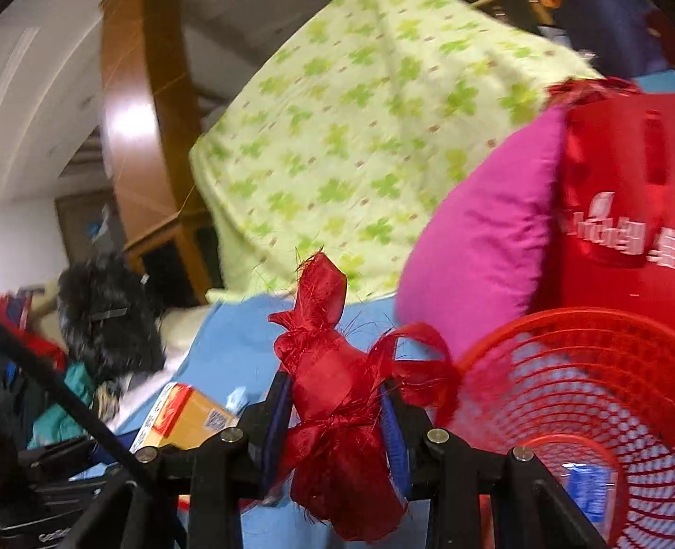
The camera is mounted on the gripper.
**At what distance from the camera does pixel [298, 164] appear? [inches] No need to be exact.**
42 in

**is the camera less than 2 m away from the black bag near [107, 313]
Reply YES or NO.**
YES

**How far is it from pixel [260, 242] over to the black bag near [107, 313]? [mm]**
607 mm

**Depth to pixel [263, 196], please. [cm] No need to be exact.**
109 cm

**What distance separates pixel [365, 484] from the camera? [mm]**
92 mm

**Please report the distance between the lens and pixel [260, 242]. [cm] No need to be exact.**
100 cm

